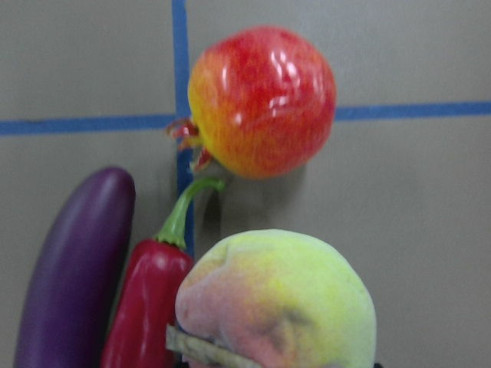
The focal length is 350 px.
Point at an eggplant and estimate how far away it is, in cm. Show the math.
Location: (80, 260)
Edge pixels: (37, 260), (118, 280)
Apparent size = sqrt((118 - 37)^2 + (280 - 260)^2) = 83 px
True size ≈ 4.1 cm
Depth = focal length * true size / apparent size = 350 * 4.1 / 83 = 17.3 cm
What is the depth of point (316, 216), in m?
0.222
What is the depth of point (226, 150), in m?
0.173
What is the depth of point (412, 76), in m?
0.244
